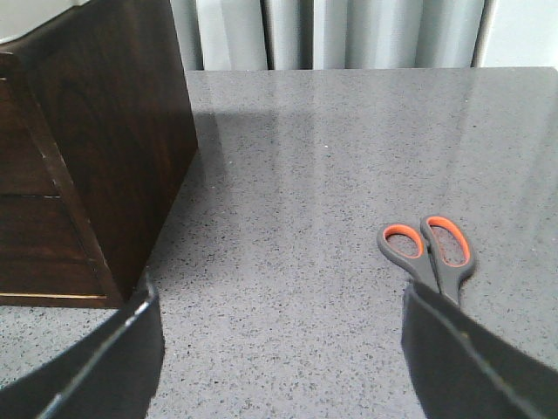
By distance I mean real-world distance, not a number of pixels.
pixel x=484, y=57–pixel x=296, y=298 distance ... 547mm
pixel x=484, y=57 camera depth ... 677mm
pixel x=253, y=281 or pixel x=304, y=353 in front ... pixel x=304, y=353
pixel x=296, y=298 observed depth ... 340mm
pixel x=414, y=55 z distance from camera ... 710mm
